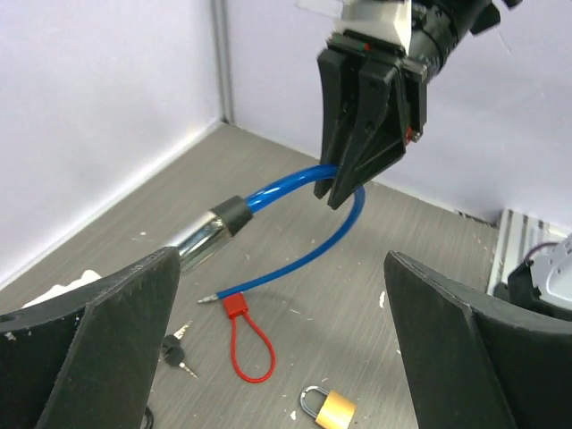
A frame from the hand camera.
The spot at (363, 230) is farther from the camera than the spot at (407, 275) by 57.7 centimetres.
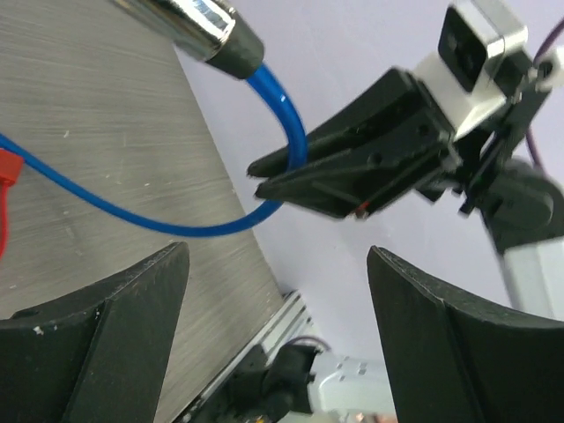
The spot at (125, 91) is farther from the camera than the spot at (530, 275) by 27.1 centimetres.
